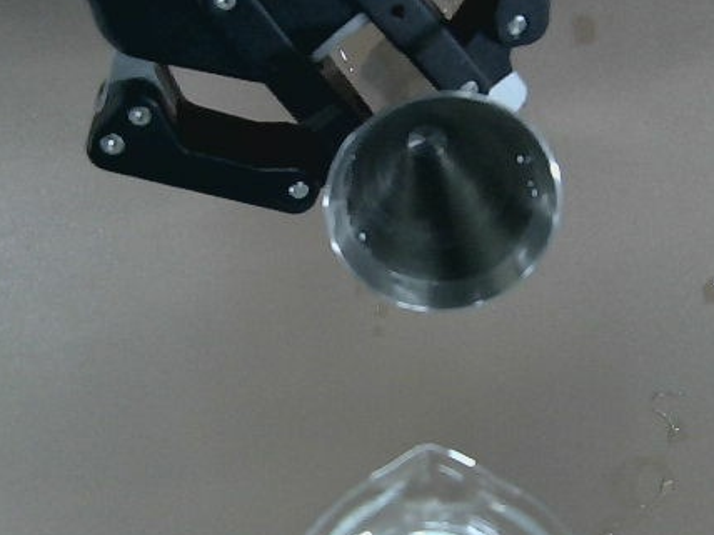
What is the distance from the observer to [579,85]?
349 millimetres

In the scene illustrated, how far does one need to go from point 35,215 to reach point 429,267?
11.31 inches

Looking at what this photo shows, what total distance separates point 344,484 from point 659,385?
0.180 meters

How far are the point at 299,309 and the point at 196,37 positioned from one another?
248 mm

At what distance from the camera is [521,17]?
0.173 metres

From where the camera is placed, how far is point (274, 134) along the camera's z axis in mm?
195

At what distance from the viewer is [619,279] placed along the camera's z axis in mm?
383

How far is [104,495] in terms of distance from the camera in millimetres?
457

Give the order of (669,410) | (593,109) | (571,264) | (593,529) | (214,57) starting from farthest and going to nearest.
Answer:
1. (593,529)
2. (669,410)
3. (571,264)
4. (593,109)
5. (214,57)

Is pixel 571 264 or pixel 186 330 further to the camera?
pixel 186 330

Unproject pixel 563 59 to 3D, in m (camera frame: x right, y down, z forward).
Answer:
(0.093, -0.094, 0.345)

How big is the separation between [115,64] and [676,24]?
0.858 ft

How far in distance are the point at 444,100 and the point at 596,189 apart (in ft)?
0.796

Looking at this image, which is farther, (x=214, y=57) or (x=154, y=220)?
(x=154, y=220)

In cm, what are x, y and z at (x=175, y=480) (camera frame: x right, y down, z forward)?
(-10.4, 12.2, 44.9)

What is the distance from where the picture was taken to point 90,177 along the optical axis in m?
0.382

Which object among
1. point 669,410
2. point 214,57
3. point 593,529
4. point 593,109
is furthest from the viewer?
point 593,529

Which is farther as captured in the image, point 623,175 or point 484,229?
point 623,175

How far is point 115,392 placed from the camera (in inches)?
16.89

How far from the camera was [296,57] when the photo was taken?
16.7cm

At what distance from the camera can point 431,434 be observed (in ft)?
1.396

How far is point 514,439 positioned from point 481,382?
0.131ft

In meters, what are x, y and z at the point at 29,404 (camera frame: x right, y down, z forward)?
(-0.183, 0.076, 0.436)
